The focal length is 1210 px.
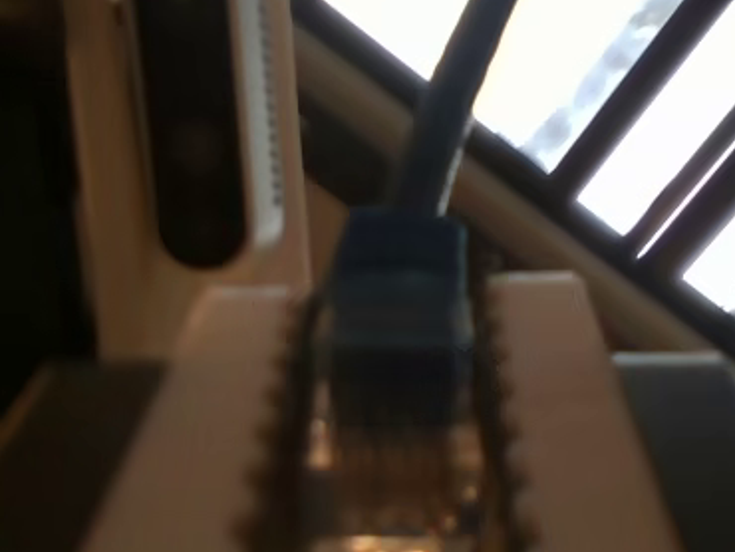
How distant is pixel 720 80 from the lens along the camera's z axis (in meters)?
2.431

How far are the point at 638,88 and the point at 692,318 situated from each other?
479 mm

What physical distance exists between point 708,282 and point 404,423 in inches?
103.53

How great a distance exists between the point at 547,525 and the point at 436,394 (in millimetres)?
24

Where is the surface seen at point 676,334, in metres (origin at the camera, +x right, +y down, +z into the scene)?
(0.613, 0.116, 2.381)

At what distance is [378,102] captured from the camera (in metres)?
2.582

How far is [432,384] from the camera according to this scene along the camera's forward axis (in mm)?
102

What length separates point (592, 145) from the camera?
7.829ft

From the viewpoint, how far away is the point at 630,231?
242.4 centimetres

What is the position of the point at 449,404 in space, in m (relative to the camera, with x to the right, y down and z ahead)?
(0.007, 0.011, 0.106)

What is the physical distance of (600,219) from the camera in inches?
96.09

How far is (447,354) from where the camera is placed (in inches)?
4.03

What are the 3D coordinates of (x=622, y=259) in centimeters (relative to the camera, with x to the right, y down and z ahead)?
(50.8, -3.4, 239.2)

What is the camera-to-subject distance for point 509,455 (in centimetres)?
8.8

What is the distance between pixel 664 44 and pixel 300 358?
2.410 meters

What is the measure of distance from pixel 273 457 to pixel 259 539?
0.011 m

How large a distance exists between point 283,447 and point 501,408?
0.018 meters

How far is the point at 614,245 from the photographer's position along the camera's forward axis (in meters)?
2.378
